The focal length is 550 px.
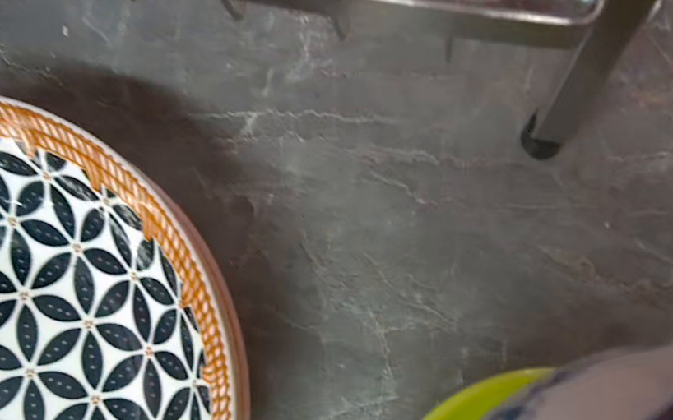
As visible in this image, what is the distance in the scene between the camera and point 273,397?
21.0 centimetres

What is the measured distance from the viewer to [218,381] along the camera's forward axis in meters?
0.169

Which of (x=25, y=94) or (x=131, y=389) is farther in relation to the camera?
(x=25, y=94)

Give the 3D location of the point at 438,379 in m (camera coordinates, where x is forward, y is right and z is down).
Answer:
(0.206, 0.039, 0.062)

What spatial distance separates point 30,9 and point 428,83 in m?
0.173

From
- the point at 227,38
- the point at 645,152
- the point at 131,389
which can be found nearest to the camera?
the point at 131,389

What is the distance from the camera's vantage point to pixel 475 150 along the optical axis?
0.226 metres

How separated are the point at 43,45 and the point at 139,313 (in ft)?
0.412

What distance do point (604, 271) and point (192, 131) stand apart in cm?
17.3

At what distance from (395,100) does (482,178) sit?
0.046 m

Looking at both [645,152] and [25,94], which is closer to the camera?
[645,152]

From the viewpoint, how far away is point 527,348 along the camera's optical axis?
206 millimetres

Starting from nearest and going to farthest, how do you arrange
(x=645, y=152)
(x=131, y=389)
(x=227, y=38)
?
(x=131, y=389), (x=645, y=152), (x=227, y=38)

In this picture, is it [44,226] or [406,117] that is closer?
[44,226]

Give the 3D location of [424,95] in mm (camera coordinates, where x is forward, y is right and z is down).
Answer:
(234, 36, -42)

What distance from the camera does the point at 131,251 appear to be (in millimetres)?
198

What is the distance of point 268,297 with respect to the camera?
219 mm

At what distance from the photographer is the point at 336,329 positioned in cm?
21.4

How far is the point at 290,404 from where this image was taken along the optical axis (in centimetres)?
20.8

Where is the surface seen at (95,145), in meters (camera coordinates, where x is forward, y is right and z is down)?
(0.185, -0.076, -0.018)

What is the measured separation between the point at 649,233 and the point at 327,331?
0.130 m

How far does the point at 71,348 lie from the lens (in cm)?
20.2

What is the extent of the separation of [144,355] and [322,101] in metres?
0.117
